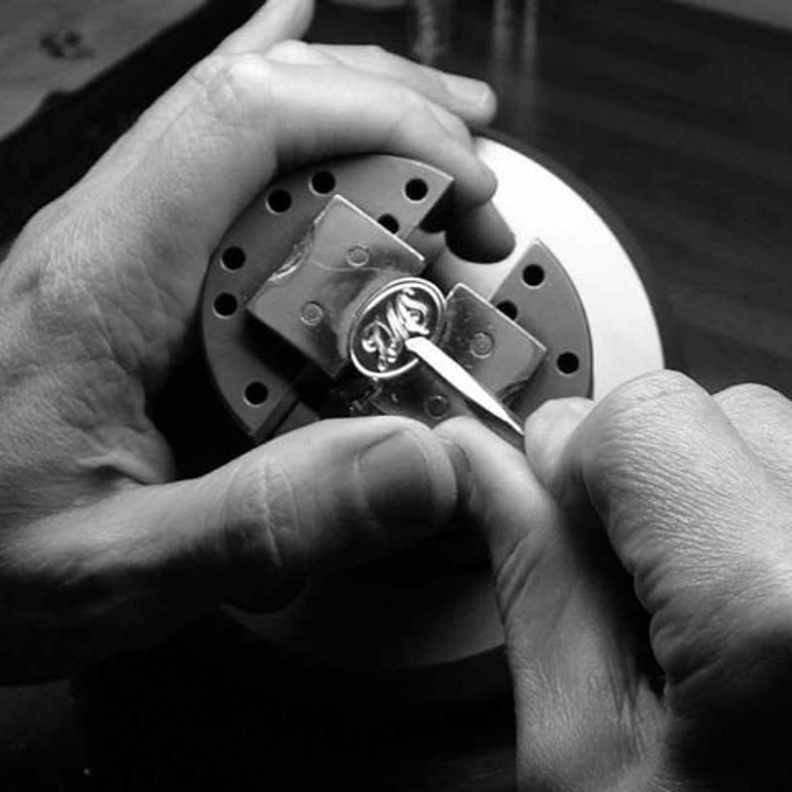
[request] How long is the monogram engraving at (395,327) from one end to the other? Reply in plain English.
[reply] Best guess, 2.2 centimetres.
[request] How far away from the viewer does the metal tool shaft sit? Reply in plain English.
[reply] Roughly 32.2 centimetres from the viewpoint.
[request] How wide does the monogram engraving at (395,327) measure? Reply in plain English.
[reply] Approximately 1.4 centimetres.
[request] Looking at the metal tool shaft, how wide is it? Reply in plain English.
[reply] Approximately 0.4 centimetres.
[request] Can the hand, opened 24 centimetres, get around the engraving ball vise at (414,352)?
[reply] Yes
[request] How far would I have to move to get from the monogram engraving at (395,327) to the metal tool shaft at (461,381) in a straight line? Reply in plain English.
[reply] My estimate is 1.8 centimetres.
